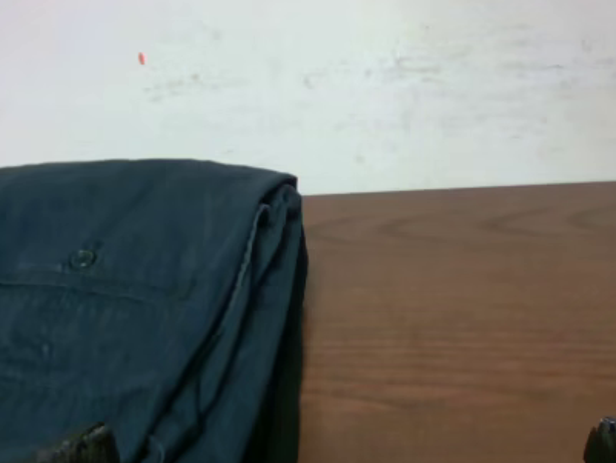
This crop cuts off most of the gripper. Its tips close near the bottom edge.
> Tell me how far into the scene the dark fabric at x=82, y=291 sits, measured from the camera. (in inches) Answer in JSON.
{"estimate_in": 11}
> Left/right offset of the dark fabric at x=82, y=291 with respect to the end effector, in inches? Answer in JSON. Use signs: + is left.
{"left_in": 6}
